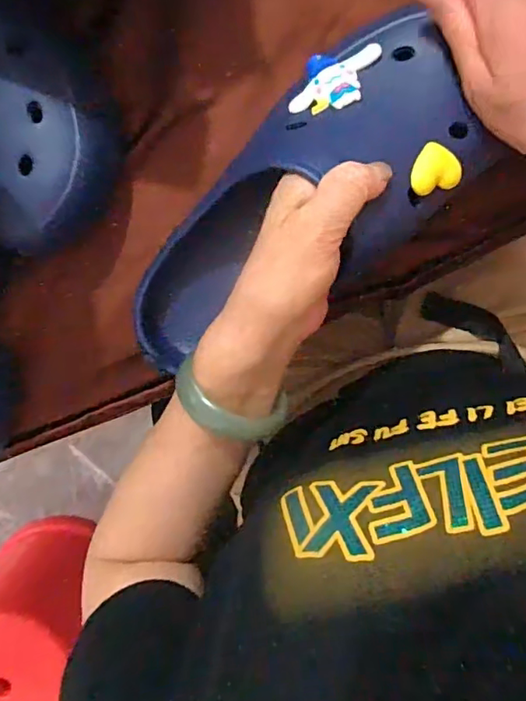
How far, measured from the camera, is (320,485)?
29.0 centimetres

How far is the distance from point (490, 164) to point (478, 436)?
0.544ft

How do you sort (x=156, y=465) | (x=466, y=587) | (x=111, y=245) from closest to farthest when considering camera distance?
(x=466, y=587)
(x=156, y=465)
(x=111, y=245)

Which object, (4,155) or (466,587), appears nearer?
(466,587)

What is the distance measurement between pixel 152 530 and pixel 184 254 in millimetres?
171

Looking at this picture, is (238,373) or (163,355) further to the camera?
(163,355)

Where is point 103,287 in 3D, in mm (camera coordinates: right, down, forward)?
(-115, -46, 394)

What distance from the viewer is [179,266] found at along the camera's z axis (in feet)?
1.114

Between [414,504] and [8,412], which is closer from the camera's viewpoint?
[414,504]

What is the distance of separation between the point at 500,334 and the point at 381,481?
8.62 inches

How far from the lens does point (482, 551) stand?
23.5cm

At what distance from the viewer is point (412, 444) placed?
0.303m

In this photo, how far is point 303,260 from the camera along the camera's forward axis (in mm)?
250

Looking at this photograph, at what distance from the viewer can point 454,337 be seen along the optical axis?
0.463 metres

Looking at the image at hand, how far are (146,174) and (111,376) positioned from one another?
153mm

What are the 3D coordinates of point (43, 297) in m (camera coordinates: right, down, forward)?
(-0.151, -0.037, 0.379)

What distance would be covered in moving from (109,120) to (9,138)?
0.064m

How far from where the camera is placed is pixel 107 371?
0.416 meters

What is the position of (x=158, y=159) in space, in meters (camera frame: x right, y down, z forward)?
(-0.071, -0.131, 0.365)

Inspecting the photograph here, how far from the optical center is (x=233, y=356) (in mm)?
276

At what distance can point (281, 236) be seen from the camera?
0.257 meters

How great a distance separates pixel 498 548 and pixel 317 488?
0.092 m

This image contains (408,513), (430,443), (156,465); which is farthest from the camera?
(156,465)
